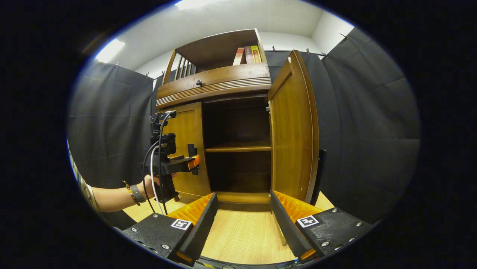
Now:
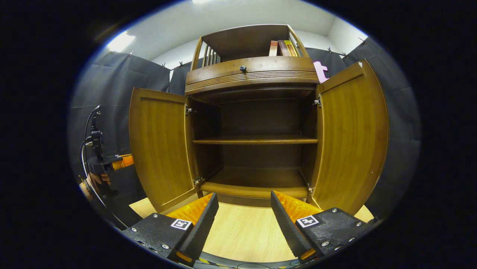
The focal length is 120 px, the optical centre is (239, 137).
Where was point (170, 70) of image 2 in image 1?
[153, 79]
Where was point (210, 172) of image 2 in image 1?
hidden
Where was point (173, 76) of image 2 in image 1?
[156, 85]
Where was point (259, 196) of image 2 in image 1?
[223, 199]
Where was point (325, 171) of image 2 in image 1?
[276, 178]
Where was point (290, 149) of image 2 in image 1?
[261, 154]
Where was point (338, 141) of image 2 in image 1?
[281, 149]
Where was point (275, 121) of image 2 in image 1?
[243, 128]
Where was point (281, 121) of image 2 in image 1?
[250, 128]
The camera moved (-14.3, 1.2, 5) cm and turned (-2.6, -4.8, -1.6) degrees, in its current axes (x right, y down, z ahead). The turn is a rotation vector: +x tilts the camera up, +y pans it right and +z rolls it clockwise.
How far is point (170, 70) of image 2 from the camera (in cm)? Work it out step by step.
In image 1: (153, 79)
Lens distortion: too large to triangulate
Estimated depth ≈ 117.2 cm
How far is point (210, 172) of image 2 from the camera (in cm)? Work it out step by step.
In image 1: hidden, so can't triangulate
Estimated depth ≈ 75.1 cm
